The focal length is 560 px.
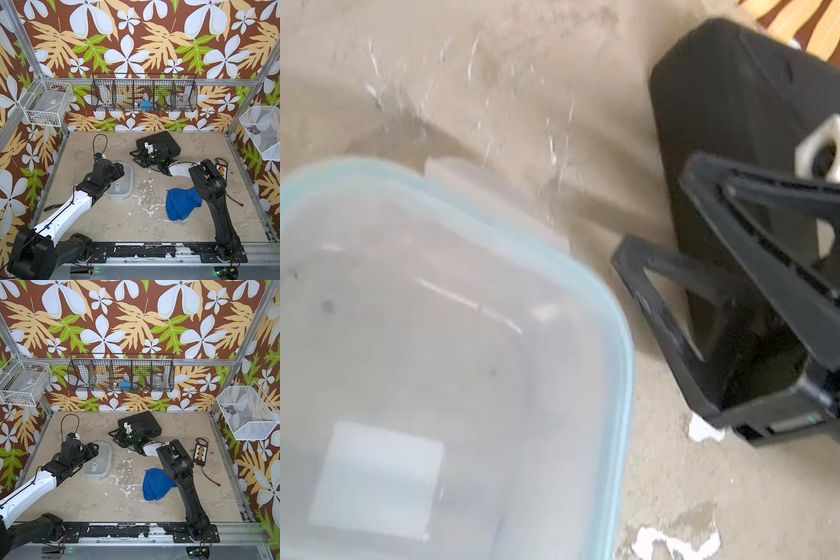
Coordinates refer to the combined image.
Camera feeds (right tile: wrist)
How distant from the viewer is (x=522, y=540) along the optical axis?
24.9 cm

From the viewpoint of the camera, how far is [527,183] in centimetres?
29.9

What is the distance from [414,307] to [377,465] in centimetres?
6.2

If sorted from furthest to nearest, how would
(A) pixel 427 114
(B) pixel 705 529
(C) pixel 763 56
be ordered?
(C) pixel 763 56, (B) pixel 705 529, (A) pixel 427 114

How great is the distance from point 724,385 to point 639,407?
0.066 m

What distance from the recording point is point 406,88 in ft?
0.899

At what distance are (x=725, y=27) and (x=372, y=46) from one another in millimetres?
197

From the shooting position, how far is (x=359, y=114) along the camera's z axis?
0.258 meters

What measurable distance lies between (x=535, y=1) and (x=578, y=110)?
0.066 m

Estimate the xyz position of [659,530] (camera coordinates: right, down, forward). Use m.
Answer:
(0.053, 0.123, 0.290)

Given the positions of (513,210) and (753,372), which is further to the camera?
(513,210)

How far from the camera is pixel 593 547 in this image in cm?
26.5

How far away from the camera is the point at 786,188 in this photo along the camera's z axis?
197 millimetres

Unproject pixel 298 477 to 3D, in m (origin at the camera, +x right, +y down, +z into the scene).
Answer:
(-0.093, 0.067, 0.210)

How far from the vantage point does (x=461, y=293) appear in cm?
26.3

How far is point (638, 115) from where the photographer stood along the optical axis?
1.186 ft

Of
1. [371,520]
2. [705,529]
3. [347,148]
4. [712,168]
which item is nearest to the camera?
[712,168]

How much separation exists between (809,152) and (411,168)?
191 mm

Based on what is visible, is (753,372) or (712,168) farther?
(753,372)

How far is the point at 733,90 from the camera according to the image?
31.4 cm

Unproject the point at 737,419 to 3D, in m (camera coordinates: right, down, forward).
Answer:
(0.076, 0.056, 0.235)

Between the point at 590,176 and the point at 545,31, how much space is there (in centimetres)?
8.5
